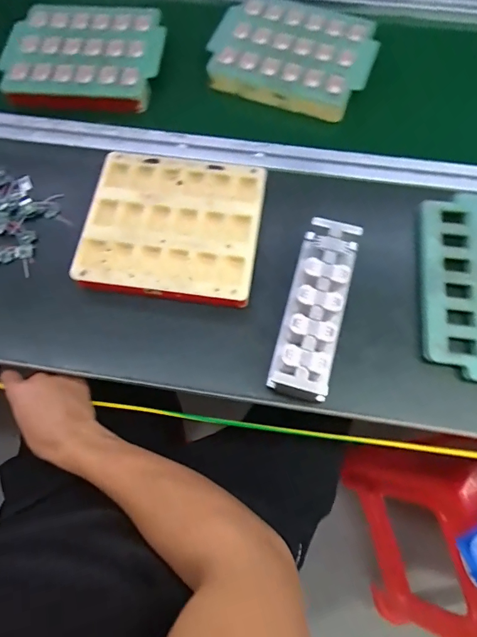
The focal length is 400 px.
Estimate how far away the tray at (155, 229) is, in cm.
47.0
